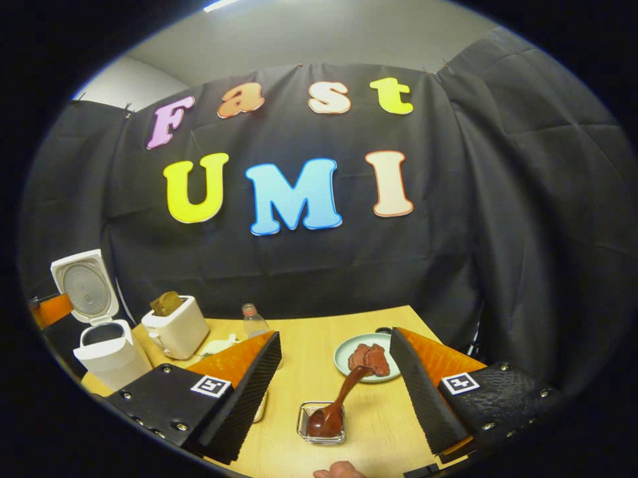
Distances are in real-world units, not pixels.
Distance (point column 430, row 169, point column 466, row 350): 1035 millimetres
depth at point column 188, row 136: 765 millimetres
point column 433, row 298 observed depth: 795 millimetres
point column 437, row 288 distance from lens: 792 millimetres
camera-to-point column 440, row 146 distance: 767 millimetres
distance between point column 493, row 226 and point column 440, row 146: 466 millimetres
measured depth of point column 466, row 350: 755 millimetres
